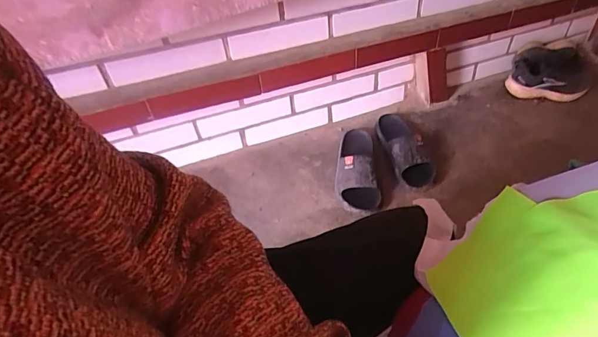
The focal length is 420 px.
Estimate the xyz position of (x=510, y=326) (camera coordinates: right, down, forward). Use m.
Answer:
(0.154, 0.115, 0.291)

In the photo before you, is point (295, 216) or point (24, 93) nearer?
point (24, 93)

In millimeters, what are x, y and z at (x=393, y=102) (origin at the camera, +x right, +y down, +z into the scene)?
(280, -193, 1222)

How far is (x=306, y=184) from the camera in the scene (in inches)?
42.01

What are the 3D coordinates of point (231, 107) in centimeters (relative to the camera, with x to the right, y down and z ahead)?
(-15.4, -14.3, 103.5)

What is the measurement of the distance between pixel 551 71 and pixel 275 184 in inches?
35.18

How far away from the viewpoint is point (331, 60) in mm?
976

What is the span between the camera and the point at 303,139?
1.165 m

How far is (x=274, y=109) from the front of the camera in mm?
1117

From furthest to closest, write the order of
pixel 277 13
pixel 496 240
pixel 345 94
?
pixel 345 94
pixel 277 13
pixel 496 240

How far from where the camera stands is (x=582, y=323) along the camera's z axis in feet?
0.859

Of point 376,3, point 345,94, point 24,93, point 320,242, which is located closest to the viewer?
point 24,93

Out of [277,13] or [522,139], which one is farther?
[522,139]

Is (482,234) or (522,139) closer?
(482,234)

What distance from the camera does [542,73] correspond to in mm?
1207

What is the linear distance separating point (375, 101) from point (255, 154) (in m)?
0.364

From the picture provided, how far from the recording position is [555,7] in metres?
1.127

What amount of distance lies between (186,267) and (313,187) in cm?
74.9

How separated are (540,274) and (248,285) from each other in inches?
8.63

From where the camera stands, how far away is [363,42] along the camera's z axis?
101.0cm

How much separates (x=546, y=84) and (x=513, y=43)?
162 millimetres

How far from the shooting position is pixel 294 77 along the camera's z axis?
98.4 cm

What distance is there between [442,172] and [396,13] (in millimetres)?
420
